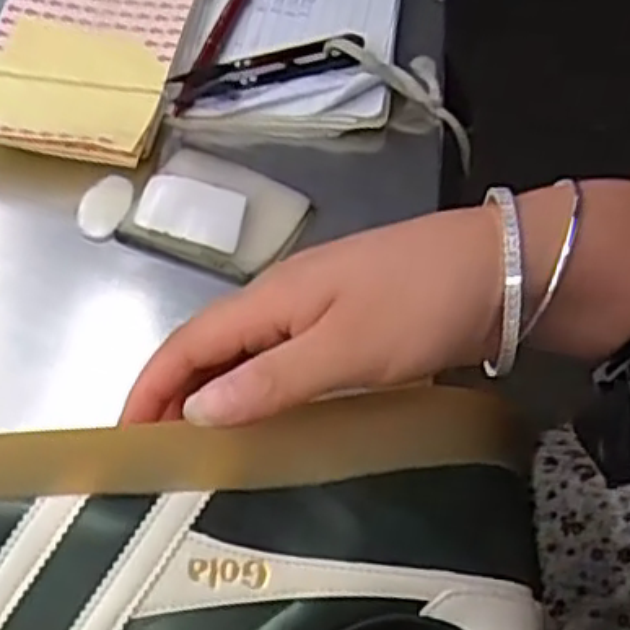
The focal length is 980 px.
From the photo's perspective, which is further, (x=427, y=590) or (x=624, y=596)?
(x=624, y=596)

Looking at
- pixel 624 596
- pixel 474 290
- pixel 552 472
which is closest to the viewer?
pixel 474 290

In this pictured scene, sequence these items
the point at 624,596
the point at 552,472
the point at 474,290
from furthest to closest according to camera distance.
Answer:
the point at 552,472
the point at 624,596
the point at 474,290

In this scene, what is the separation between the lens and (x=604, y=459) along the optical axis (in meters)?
0.332

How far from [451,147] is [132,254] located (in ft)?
0.599

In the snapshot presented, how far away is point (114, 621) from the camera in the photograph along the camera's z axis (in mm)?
301

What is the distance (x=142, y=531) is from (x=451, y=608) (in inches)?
4.00

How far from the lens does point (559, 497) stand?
52.5cm

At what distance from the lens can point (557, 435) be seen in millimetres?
582

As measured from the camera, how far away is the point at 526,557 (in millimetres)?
328

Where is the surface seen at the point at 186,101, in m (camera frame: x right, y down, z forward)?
(-0.066, -0.109, 0.508)

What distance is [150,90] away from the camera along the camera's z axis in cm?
51.4

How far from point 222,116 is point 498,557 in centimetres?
28.4

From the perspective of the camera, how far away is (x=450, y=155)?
1.764ft

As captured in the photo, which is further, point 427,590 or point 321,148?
point 321,148

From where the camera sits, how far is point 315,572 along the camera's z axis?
307 mm

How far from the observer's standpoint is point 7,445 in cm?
30.7

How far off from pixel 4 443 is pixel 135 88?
0.259m

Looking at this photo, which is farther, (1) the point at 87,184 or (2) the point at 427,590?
(1) the point at 87,184

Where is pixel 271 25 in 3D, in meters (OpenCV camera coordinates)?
(-0.024, -0.160, 0.553)

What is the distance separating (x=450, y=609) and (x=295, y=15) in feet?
1.178

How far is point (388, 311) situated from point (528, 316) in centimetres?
5.2

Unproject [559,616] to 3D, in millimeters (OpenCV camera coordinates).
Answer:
(125, 155, 500)
